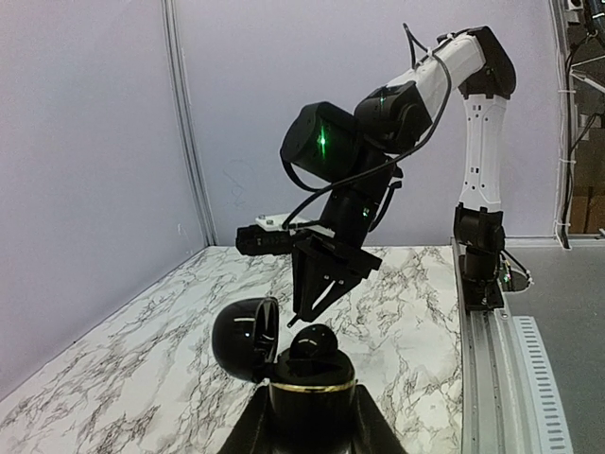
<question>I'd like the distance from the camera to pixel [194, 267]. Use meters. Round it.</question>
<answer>0.83 m</answer>
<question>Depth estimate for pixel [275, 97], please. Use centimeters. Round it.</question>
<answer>78 cm</answer>
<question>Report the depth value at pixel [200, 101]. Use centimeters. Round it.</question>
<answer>86 cm</answer>
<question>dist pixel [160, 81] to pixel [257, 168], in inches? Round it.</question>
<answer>16 in</answer>
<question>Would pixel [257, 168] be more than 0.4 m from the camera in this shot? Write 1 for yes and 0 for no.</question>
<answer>1</answer>
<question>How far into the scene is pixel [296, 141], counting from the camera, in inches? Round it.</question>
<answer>12 in</answer>
